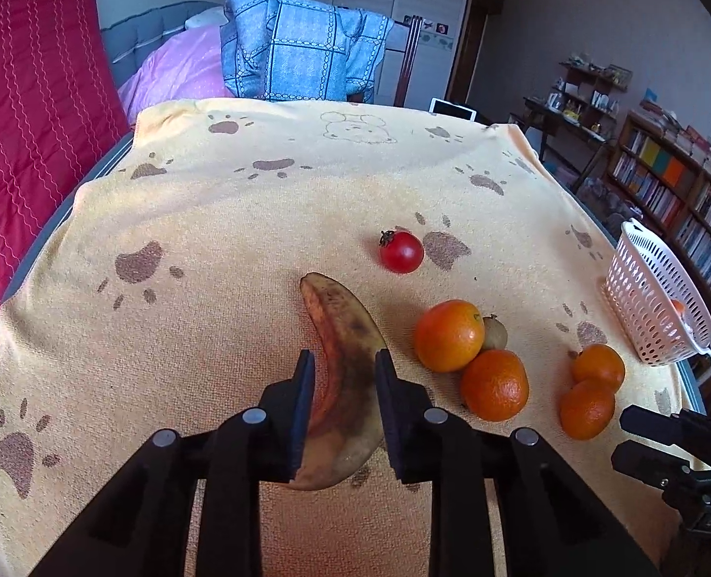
farther target (the kiwi at (493,331), the brown-spotted banana at (342,350)) ... The kiwi
farther of the yellow paw-print towel at (230,232) and the blue checked pillow at (298,51) ... The blue checked pillow
the small red tomato at (401,250) or the spot at pixel (248,150) farther away ... The spot at pixel (248,150)
the spot at pixel (105,341) depth from viewpoint ... 133 mm
measured depth of the spot at pixel (428,149) ... 357 mm
the spot at pixel (541,196) camera depth ... 342 mm
estimated depth of the spot at pixel (292,120) ... 361 mm
